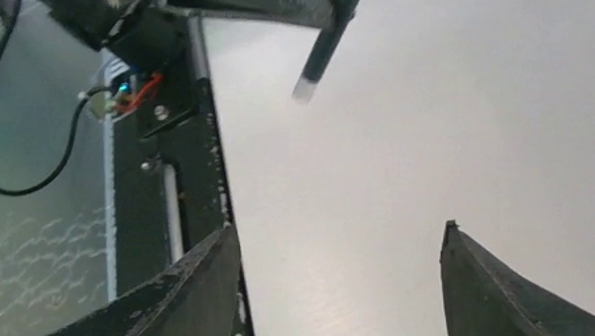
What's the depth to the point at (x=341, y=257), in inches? 16.3 in
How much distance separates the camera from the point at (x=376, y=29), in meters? 0.499 m
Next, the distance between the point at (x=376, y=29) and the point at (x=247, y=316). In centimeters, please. 26.7 cm
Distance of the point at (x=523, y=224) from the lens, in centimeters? 35.8 cm
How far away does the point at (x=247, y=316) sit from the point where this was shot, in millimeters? 434 mm
